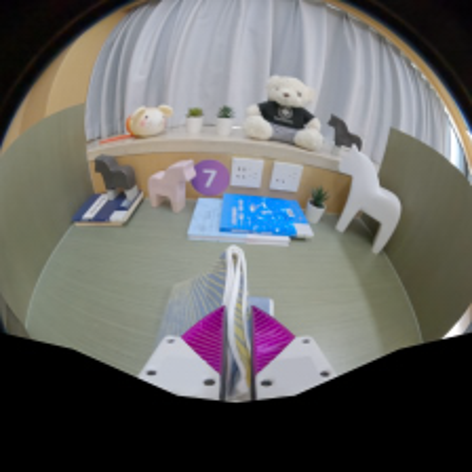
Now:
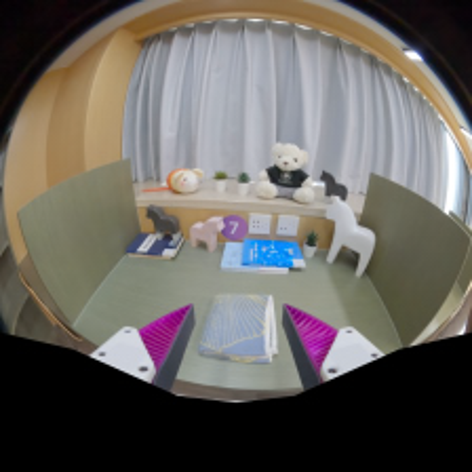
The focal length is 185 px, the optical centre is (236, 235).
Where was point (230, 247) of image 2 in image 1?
[204, 205]
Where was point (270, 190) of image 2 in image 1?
[263, 128]
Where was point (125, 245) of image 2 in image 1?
[72, 213]
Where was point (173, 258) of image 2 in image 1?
[125, 223]
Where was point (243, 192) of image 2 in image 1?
[225, 132]
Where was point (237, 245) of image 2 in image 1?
[213, 202]
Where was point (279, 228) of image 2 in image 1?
[274, 180]
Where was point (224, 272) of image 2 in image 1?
[193, 243]
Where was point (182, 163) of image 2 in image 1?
[151, 108]
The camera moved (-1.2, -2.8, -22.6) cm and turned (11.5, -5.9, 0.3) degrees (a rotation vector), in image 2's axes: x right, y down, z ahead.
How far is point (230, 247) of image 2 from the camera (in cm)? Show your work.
Match in image 1: (204, 205)
Lens distortion: small
With the camera's turn undone = (204, 205) rotated by (-11.5, 5.9, -0.3) degrees = (224, 243)
Shift in x = 224 − 230 = -6 px, too small to triangulate
Depth by eye ≈ 76.6 cm
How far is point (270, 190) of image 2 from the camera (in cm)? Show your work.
Match in image 1: (263, 128)
Lens distortion: too large to triangulate
Depth by eye ≈ 74.3 cm
